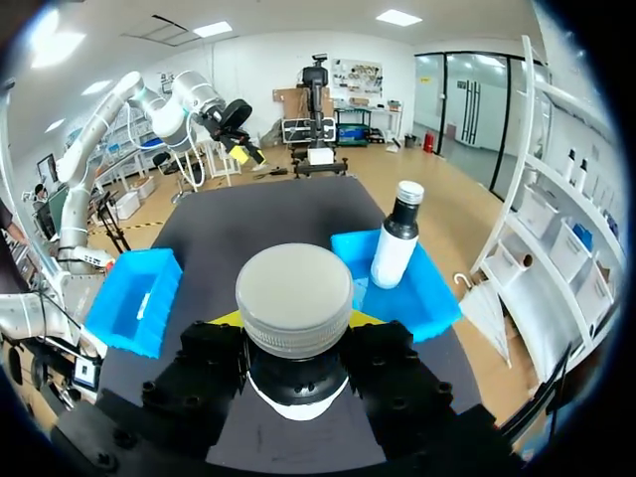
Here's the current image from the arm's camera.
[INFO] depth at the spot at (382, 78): 3.330 m
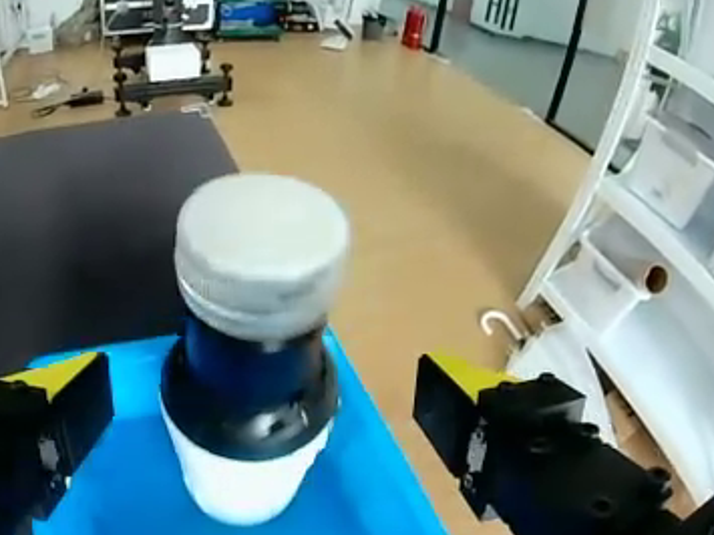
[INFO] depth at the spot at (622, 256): 1.111 m
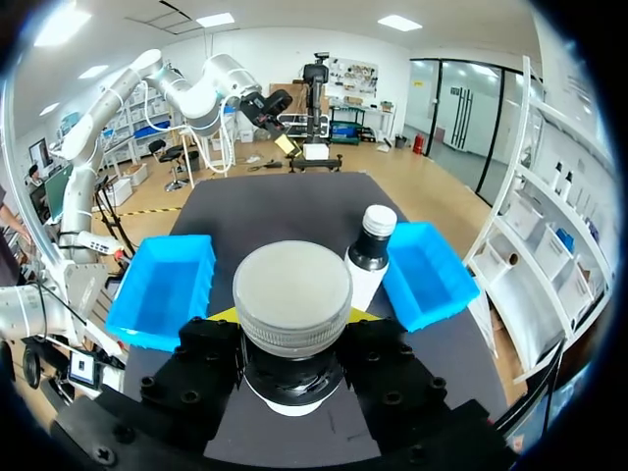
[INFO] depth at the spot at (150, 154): 3.310 m
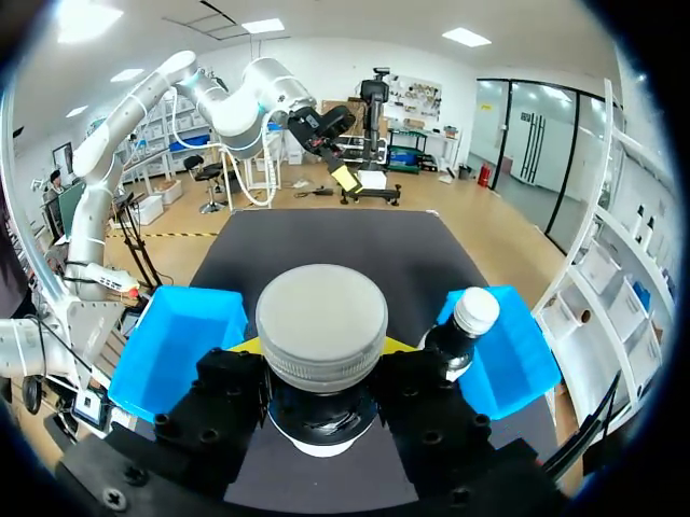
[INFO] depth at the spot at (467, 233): 2.140 m
